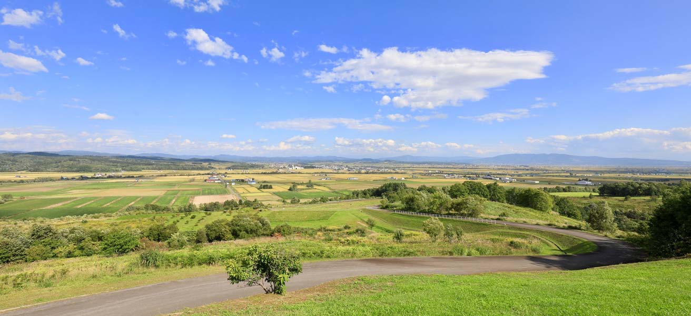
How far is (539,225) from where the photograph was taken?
4894 cm

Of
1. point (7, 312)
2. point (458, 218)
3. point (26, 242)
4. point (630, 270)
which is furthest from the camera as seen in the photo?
point (458, 218)

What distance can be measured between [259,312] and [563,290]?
1501 cm

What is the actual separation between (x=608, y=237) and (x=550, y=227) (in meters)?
8.36

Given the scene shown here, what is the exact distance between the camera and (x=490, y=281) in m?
17.2

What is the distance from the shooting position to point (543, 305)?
12.1m

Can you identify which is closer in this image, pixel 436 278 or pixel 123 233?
pixel 436 278

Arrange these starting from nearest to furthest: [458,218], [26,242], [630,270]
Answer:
[630,270]
[26,242]
[458,218]

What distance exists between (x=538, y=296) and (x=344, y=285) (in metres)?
10.3

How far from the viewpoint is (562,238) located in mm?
39344

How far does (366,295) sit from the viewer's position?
1511cm

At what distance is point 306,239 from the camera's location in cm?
3850

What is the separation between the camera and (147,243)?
37.6 metres

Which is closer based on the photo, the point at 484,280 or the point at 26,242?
the point at 484,280

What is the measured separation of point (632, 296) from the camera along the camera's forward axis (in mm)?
12461

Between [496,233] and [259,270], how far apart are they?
43.6 meters

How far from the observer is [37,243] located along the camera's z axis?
34.6m

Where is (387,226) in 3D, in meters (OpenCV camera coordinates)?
(8.99, 14.65, 60.38)

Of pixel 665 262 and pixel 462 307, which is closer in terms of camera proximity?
pixel 462 307

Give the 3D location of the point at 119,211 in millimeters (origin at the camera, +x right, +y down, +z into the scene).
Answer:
(-62183, 14730, 77438)

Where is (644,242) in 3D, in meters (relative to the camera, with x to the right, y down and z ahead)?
(30.60, 8.64, 28.72)

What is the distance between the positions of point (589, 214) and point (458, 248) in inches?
1854

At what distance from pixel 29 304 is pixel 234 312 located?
1403 cm
